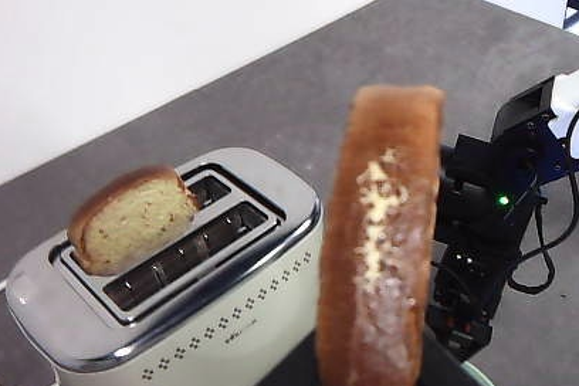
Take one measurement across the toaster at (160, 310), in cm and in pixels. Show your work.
True size ≈ 23.6 cm
Endpoints: (59, 377), (320, 205)
Size in the image = √((320 - 59)² + (377 - 205)²) = 313 px
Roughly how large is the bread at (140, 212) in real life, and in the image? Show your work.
True size ≈ 10.0 cm
Endpoints: (74, 253), (183, 186)
Size in the image = √((183 - 74)² + (253 - 186)²) = 128 px
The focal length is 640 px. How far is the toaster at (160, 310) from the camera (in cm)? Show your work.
Depth = focal length × true size / size in the image = 640 × 23.6 / 313 = 48.3 cm
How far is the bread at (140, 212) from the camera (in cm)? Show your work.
Depth = focal length × true size / size in the image = 640 × 10.0 / 128 = 50.0 cm
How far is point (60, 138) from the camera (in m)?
0.90
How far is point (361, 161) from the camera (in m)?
0.09
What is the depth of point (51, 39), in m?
0.83
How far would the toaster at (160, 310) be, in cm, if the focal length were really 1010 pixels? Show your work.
Depth = focal length × true size / size in the image = 1010 × 23.6 / 313 = 76.2 cm
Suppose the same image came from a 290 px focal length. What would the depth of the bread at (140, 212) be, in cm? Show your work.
Depth = focal length × true size / size in the image = 290 × 10.0 / 128 = 22.7 cm
